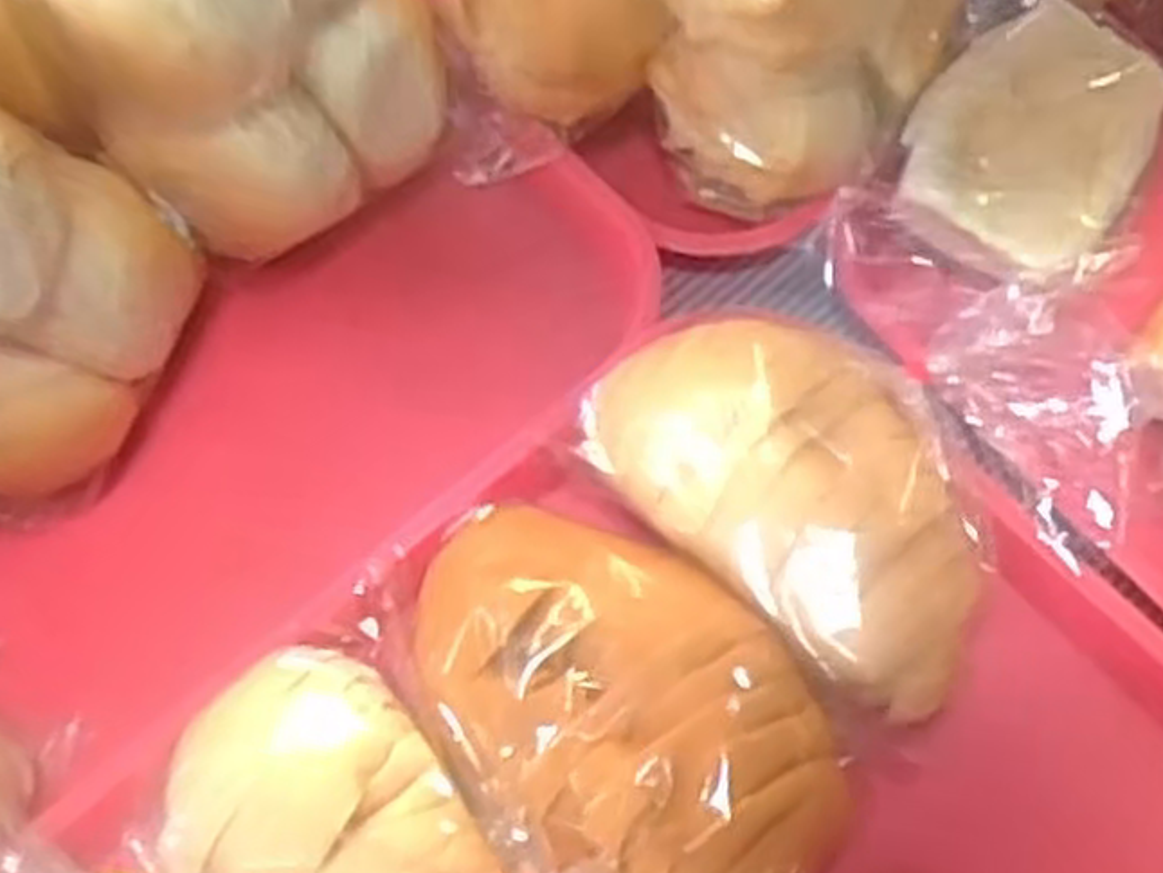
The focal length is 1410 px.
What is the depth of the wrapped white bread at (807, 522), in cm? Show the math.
Edge pixels: (601, 375), (956, 683)
Physical span ≈ 14.0 cm
Span in pixels = √((956 - 601)² + (683 - 375)²) = 470 px
Depth = focal length · physical span / span in pixels = 1410 · 14.0 / 470 = 42.0 cm
